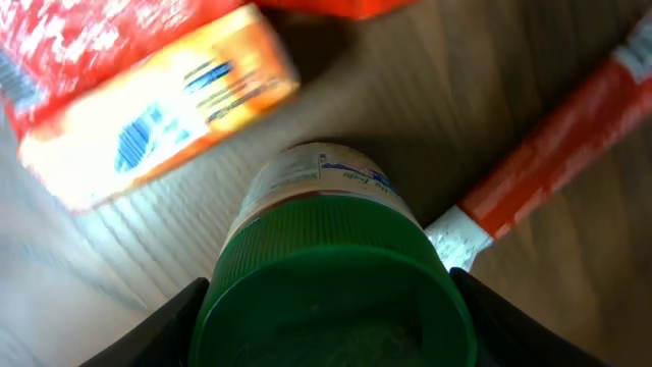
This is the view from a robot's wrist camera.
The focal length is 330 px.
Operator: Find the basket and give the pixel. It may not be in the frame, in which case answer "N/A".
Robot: N/A
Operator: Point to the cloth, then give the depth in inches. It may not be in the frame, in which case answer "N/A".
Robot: N/A
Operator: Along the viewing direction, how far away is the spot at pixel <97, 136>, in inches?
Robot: 3
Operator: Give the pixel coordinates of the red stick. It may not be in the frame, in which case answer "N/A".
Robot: <551, 133>
